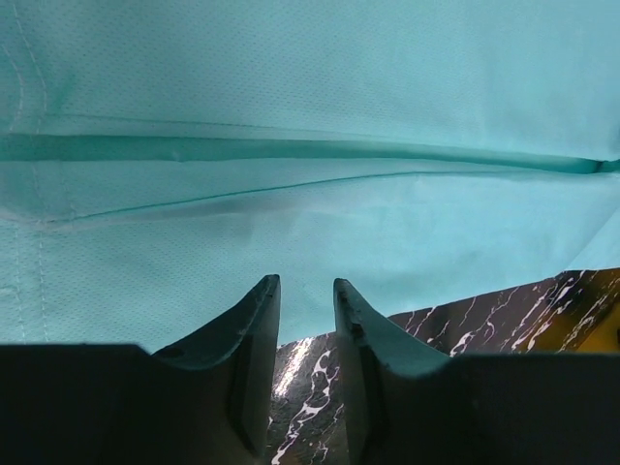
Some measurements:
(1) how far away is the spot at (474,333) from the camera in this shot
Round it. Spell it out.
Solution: Thirty-five centimetres.
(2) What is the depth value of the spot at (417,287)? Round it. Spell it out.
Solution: Twenty-five centimetres.
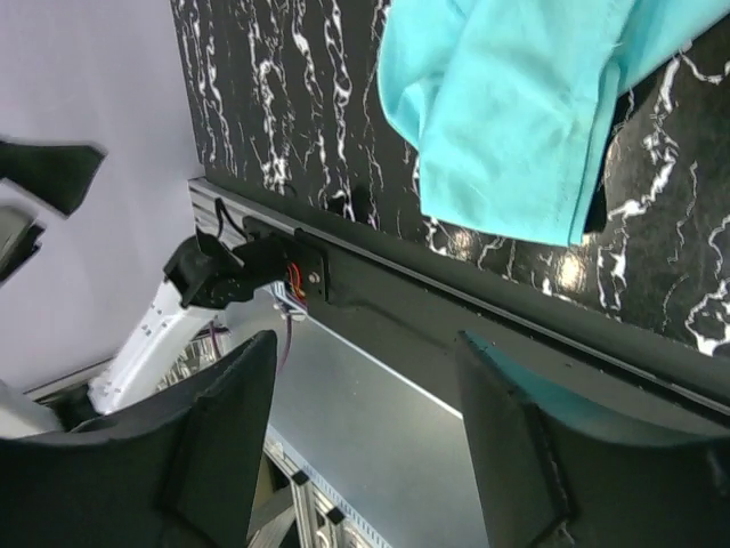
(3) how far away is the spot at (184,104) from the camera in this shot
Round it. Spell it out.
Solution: Seventy-four centimetres.
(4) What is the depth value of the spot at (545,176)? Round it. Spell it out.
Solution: Twenty-nine centimetres.
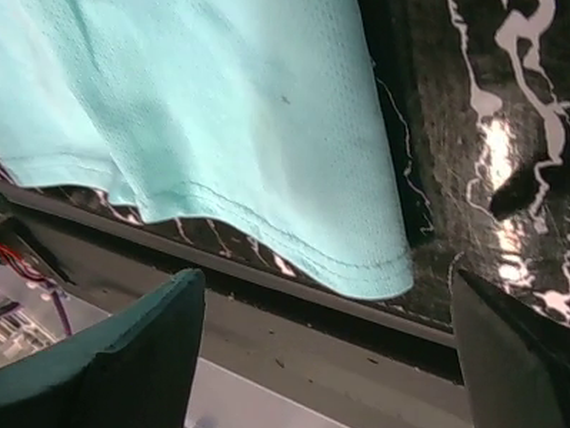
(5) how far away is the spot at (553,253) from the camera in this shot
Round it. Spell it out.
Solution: Fourteen centimetres.
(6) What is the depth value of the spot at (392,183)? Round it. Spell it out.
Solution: Fourteen centimetres.
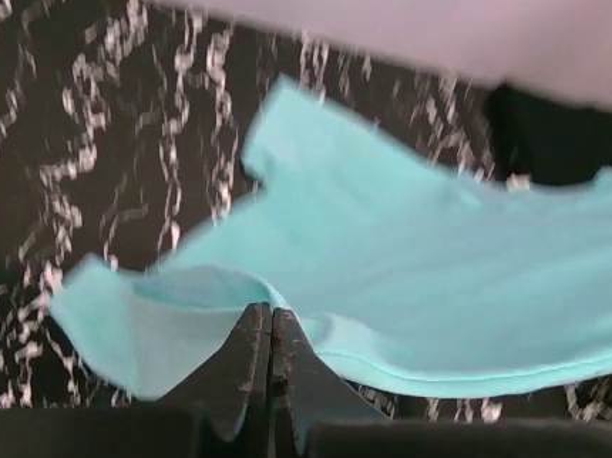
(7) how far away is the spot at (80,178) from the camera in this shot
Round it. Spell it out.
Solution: Fifty-seven centimetres.
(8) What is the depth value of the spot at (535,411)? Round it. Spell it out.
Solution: Sixty-two centimetres.
